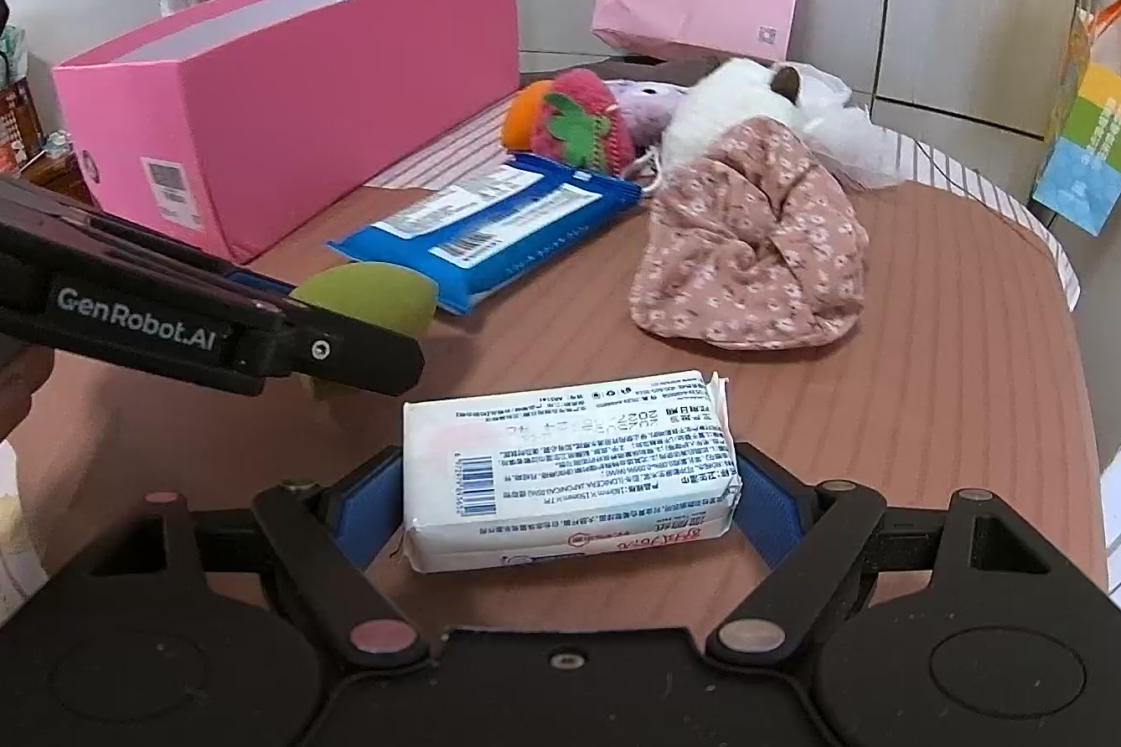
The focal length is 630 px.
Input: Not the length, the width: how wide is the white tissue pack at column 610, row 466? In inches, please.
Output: 1.5
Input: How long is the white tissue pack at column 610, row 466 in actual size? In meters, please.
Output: 0.069
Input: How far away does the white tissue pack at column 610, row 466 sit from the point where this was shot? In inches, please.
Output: 4.9
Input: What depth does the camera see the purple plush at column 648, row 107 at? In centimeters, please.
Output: 33.1
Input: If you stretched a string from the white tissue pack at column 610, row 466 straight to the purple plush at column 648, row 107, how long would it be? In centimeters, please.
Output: 25.5
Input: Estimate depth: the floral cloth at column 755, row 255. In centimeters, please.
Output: 23.4
